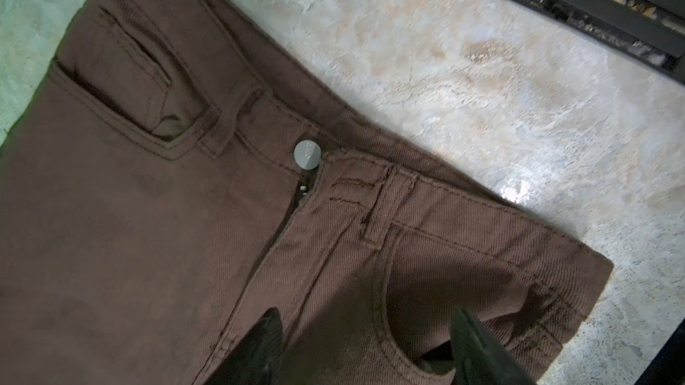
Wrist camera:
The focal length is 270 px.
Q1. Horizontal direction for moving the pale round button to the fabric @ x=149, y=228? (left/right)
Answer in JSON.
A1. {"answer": "left"}

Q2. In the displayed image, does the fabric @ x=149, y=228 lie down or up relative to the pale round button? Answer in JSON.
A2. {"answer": "down"}

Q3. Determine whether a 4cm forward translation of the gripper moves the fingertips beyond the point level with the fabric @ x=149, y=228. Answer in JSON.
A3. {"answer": false}

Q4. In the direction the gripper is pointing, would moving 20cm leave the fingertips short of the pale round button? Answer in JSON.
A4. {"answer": false}

